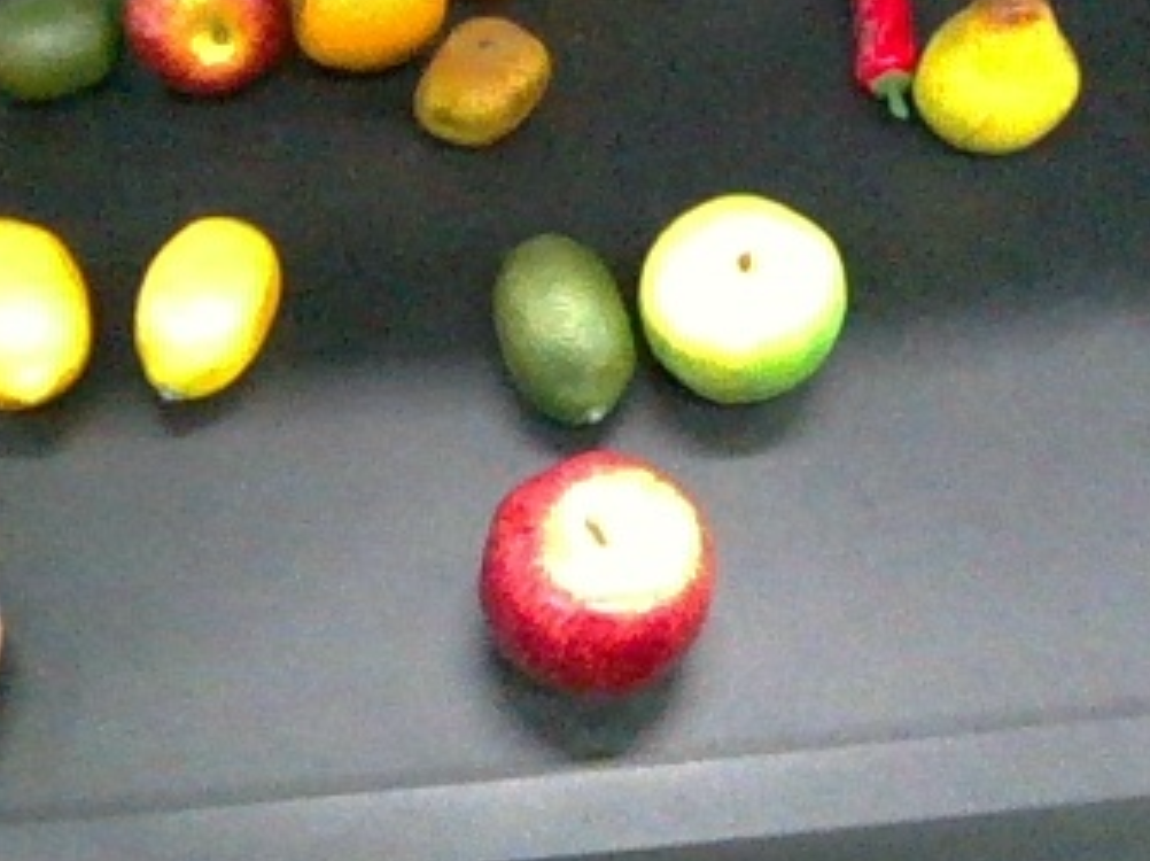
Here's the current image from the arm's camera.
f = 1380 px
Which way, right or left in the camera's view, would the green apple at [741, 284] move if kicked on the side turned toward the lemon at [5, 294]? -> Right.
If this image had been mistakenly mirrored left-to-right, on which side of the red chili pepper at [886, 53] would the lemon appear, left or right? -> Right.
